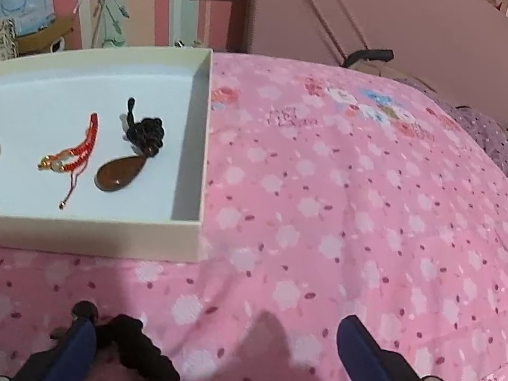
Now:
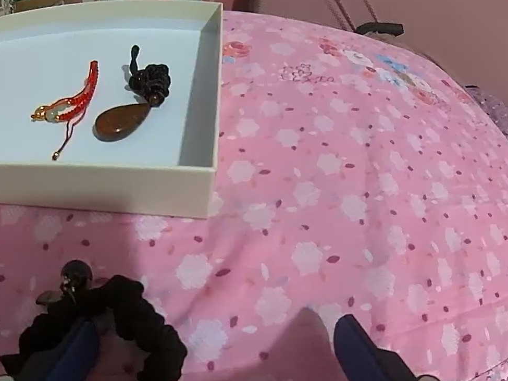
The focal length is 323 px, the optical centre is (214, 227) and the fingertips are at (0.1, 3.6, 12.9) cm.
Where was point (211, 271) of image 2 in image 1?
[201, 309]
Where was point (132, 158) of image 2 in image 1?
[130, 209]
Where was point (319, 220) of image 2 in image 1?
[298, 260]
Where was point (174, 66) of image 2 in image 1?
[167, 115]
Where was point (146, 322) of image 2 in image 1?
[145, 353]
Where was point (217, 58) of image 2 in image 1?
[206, 110]
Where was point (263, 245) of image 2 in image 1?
[247, 285]
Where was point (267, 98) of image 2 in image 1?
[253, 144]
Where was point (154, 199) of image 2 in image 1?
[151, 246]
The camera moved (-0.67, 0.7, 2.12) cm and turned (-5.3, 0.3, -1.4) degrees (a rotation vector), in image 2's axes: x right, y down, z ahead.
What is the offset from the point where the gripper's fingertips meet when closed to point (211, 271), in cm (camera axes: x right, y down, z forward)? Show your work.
In image 1: (201, 309)
Lens distortion: small
Corrected for the turn = (201, 309) rotated by (5.3, -0.3, 1.4) degrees = (198, 278)
Disparity in x = 198 − 211 = -13 px
Pixels from centre = 198 − 214 = -16 px
Depth = (focal length × move right − pixels from centre × move ahead) / disparity = (323 × (-0.67) − (-16) × 2.12) / (-13) = (-216.41 − (-33.92)) / (-13) = -182.49 / (-13) = 14.0 cm
Right of the camera = (x − centre x) × depth / focal length = (211 − 214) × 14.0 / 323 = -0.1 cm
Down from the camera = (y − centre y) × depth / focal length = (271 − 227) × 14.0 / 323 = 1.9 cm
From the fingertips = (right, down, depth) − fingertips = (-0.1, 1.9, 14.0) − (0.1, 3.6, 12.9) = (-0.2, -1.7, 1.1) cm
Between the fingers? maybe
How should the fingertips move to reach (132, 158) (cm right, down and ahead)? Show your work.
In image 1: (130, 209)
Lens distortion: too large to triangulate
Estimated depth ≈ 17.0 cm
Right of the camera ≈ -4.5 cm
Down from the camera ≈ -3.8 cm
From the fingertips = (right, down, depth) − fingertips = (-4.5, -3.8, 17.0) − (0.1, 3.6, 12.9) = (-4.6, -7.4, 4.1) cm
Between the fingers? no
